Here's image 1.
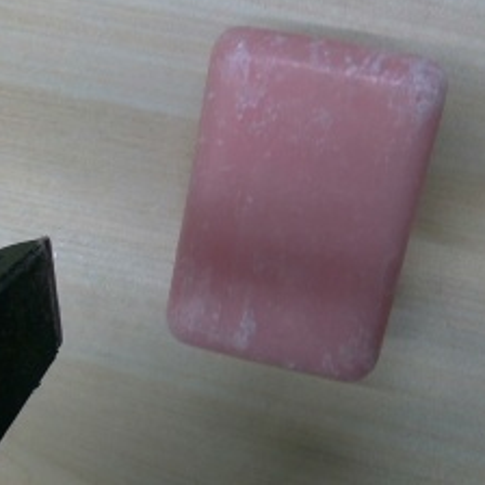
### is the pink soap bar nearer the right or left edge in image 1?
right

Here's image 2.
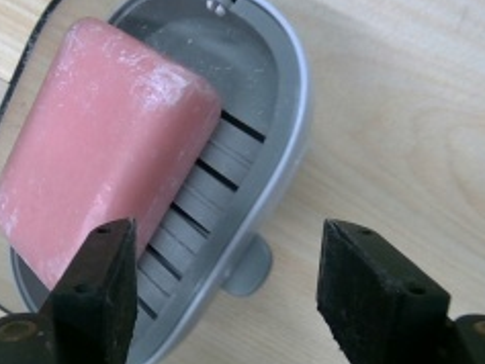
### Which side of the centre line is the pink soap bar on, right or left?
left

